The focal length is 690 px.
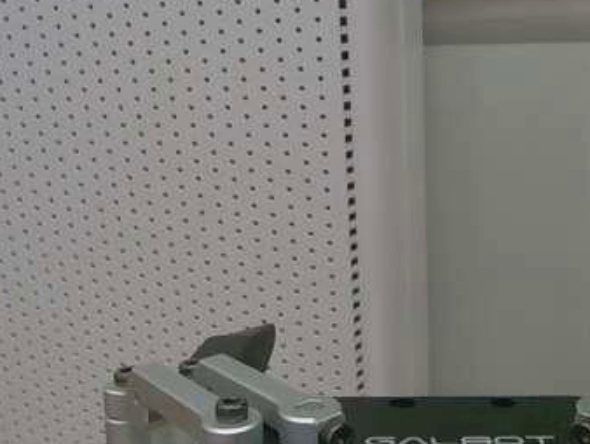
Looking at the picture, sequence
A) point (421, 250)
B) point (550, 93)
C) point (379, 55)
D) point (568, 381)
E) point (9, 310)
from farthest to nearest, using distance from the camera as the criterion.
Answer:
1. point (568, 381)
2. point (550, 93)
3. point (421, 250)
4. point (9, 310)
5. point (379, 55)

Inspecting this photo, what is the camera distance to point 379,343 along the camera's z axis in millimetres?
633

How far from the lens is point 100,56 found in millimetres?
619

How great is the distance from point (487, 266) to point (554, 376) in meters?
0.226

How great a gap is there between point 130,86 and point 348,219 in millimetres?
223

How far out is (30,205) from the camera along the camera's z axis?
2.270 feet

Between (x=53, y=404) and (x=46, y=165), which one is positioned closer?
(x=46, y=165)

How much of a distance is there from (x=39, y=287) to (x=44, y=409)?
140 mm

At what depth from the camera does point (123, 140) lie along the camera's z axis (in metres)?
0.638

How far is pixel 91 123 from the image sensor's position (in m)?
0.642

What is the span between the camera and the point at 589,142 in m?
0.994

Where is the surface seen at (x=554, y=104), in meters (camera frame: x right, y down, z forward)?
(0.395, -0.180, 0.994)

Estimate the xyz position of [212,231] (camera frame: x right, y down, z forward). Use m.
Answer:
(-0.072, 0.008, 0.638)

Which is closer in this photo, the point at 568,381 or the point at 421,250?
the point at 421,250

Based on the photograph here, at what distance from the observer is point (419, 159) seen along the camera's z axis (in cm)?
79.7

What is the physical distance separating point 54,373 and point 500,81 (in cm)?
71.5

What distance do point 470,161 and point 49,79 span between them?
0.655 meters

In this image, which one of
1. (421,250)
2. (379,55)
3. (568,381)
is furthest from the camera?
(568,381)

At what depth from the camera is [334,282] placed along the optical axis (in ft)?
2.019

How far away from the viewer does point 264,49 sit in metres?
0.569

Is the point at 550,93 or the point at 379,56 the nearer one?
the point at 379,56

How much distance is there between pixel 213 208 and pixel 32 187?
183 mm

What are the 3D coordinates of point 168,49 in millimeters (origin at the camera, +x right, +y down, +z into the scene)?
(-106, -147, 596)
